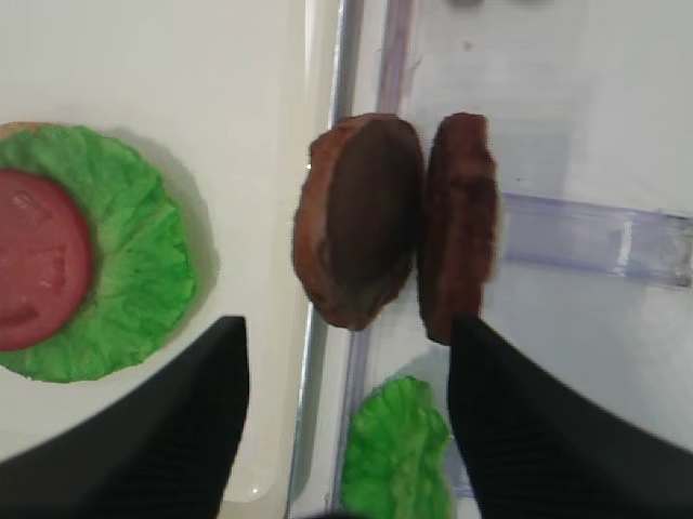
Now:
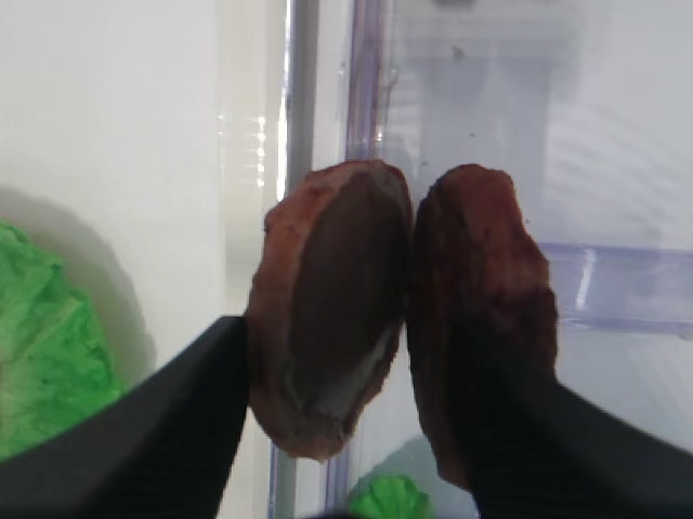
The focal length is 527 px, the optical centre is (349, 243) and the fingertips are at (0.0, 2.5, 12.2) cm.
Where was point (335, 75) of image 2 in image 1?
[372, 55]
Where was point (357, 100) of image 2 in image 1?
[389, 75]
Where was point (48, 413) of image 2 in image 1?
[135, 298]
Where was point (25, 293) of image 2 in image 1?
[132, 199]
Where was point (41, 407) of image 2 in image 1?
[131, 291]
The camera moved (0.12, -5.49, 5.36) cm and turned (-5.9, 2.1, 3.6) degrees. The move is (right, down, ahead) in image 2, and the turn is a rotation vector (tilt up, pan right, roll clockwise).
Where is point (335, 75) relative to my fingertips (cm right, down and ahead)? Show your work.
Same point in image 1: (372, 55)
Lens distortion: small
Without the rotation = (372, 55) rotated by (5.9, -2.1, -3.6) degrees = (339, -9)
Disparity in y = -9 - 75 = -84 px
Pixels from centre = -9 - 243 = -252 px
Depth = (focal length · move down - pixels from centre · move ahead) / disparity = (527 · (-5.49) - (-252) · 5.36) / (-84) = (-2893.23 - (-1350.72)) / (-84) = -1542.51 / (-84) = 18.4 cm
Right of the camera = (x - centre x) · depth / focal length = (335 - 349) · 18.4 / 527 = -0.5 cm
Down from the camera = (y - centre y) · depth / focal length = (75 - 243) · 18.4 / 527 = -5.9 cm
Offset = (right, down, depth) - fingertips = (-0.5, -5.9, 18.4) - (0.0, 2.5, 12.2) = (-0.5, -8.4, 6.2) cm
Is that point where the fingertips would close? no
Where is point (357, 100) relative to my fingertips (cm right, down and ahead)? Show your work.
Same point in image 1: (389, 75)
Lens distortion: small
Without the rotation = (389, 75) rotated by (5.9, -2.1, -3.6) degrees = (358, 12)
Disparity in y = 12 - 100 = -88 px
Pixels from centre = 12 - 243 = -231 px
Depth = (focal length · move down - pixels from centre · move ahead) / disparity = (527 · (-5.49) - (-231) · 5.36) / (-88) = (-2893.23 - (-1238.16)) / (-88) = -1655.07 / (-88) = 18.8 cm
Right of the camera = (x - centre x) · depth / focal length = (357 - 349) · 18.8 / 527 = 0.3 cm
Down from the camera = (y - centre y) · depth / focal length = (100 - 243) · 18.8 / 527 = -5.1 cm
Offset = (right, down, depth) - fingertips = (0.3, -5.1, 18.8) - (0.0, 2.5, 12.2) = (0.3, -7.6, 6.6) cm
Is that point where the fingertips would close? no
